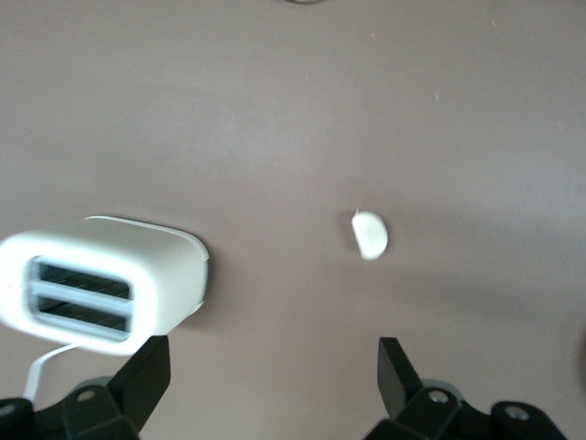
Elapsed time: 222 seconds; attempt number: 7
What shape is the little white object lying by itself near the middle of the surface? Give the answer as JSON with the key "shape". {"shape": "teardrop"}
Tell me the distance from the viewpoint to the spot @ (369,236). 51.1 cm
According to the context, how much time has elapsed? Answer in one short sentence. The elapsed time is 222 seconds.
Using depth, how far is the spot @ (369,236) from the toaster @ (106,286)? 35.3 cm
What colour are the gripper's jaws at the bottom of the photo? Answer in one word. Black
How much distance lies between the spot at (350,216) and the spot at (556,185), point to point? 28.1 cm
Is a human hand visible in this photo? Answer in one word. No
